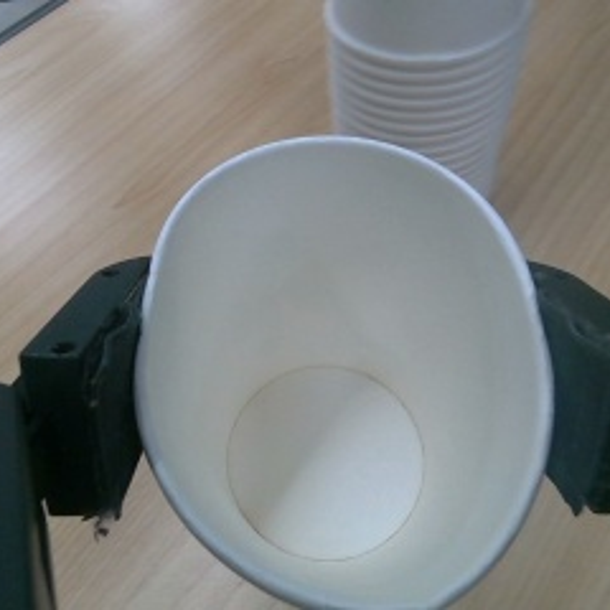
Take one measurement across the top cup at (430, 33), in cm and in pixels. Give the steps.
True size ≈ 6.1 cm
Edge pixels: (331, 33), (514, 33)
Size in pixels = 514 - 331 = 183 px
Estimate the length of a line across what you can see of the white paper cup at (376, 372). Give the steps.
True size ≈ 6.4 cm
Edge pixels: (138, 372), (550, 372)
Size in pixels = 550 - 138 = 412 px
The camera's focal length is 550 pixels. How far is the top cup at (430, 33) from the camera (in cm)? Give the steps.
Depth = focal length × true size / size in pixels = 550 × 6.1 / 183 = 18.3 cm
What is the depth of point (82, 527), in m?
0.207
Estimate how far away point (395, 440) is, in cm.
12.4
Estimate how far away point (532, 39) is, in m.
0.335
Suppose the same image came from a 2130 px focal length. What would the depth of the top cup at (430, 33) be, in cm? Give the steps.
Depth = focal length × true size / size in pixels = 2130 × 6.1 / 183 = 71.0 cm
